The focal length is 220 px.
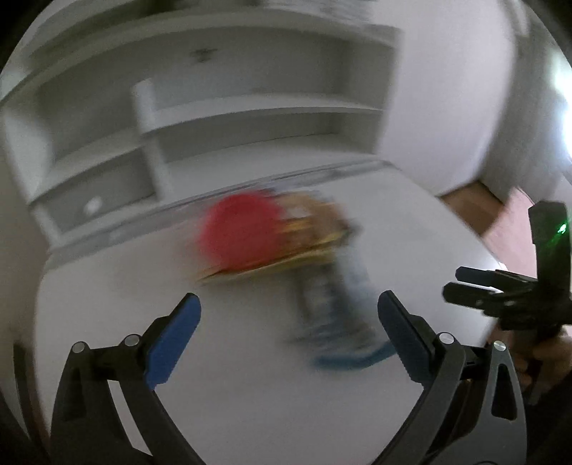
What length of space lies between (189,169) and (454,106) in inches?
54.17

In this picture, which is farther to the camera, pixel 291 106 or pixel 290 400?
pixel 291 106

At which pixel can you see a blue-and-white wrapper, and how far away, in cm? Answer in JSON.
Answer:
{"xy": [336, 314], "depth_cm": 18.8}

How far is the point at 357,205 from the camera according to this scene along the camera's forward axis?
13.54 inches

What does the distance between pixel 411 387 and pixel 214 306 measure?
0.220 meters

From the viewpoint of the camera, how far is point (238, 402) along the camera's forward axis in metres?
0.143

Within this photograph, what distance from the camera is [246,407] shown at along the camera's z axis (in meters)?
0.141

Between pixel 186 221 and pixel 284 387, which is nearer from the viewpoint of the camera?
pixel 284 387

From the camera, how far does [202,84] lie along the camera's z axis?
0.332 meters

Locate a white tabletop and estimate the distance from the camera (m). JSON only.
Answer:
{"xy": [250, 411], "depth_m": 0.139}

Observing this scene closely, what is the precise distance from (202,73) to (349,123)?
1.276ft

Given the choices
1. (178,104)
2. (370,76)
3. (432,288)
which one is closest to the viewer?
(432,288)

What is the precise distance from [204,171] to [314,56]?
0.367 metres

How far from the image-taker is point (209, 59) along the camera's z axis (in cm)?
30.2

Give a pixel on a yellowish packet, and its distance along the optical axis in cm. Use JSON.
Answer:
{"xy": [314, 236], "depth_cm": 22.2}

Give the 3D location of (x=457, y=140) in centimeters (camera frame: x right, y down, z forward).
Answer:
(118.0, -64.5, 108.4)

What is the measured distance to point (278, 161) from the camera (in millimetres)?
425

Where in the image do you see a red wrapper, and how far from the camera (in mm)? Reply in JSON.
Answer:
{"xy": [239, 236], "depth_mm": 207}

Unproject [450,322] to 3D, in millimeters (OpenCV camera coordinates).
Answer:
(203, 111, 201)

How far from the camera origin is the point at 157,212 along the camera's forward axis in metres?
0.297

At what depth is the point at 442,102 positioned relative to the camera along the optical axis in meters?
0.755
